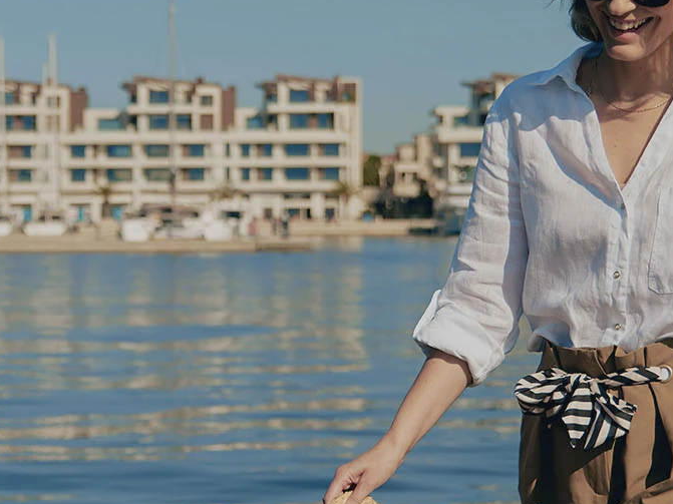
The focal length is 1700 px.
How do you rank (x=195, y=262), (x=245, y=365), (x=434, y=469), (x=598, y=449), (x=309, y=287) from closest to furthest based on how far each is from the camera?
(x=598, y=449), (x=434, y=469), (x=245, y=365), (x=309, y=287), (x=195, y=262)

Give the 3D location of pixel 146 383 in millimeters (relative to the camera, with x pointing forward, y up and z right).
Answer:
(19914, -1546, -2225)

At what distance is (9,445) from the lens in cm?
1418

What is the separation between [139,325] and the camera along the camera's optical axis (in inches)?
1243

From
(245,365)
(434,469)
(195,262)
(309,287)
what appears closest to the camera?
(434,469)

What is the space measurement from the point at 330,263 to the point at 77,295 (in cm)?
2888

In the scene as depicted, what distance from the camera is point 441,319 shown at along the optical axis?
3.26 meters

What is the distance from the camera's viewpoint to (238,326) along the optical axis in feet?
103

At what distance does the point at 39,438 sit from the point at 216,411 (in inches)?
105

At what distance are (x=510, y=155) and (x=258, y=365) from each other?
19.7 metres

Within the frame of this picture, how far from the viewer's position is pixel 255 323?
3256 centimetres

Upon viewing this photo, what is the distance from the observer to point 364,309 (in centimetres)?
3793

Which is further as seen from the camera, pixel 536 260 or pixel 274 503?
pixel 274 503

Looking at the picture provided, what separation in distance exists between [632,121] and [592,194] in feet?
0.52

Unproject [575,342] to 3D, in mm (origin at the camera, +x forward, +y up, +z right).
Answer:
(3120, -163, 426)

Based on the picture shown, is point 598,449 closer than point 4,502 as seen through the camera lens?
Yes

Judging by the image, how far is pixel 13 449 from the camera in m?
13.9

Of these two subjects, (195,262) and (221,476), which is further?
(195,262)

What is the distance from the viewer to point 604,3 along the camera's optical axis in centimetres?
311

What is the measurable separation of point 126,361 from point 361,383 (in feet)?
13.5

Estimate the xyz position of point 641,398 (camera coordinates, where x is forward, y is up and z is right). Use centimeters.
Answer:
(304, -26, 53)

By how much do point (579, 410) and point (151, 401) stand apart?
49.4 feet

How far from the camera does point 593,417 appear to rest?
303 centimetres
